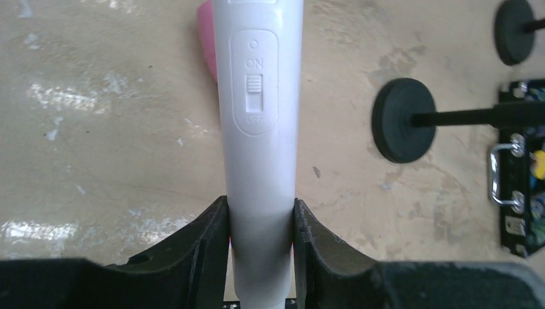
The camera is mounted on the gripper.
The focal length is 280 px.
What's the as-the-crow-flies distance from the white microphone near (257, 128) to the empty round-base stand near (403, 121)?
About 29.0 cm.
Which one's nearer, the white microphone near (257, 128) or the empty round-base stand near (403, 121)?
The white microphone is closer to the camera.
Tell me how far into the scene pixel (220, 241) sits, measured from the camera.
I'd estimate 10.9 cm.
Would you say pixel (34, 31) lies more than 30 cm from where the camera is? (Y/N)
N.
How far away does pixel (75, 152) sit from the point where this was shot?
Estimated at 20.7 cm.
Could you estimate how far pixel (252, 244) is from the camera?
That's 12.5 cm.
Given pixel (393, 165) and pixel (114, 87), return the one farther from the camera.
Pixel (393, 165) is the farther one.
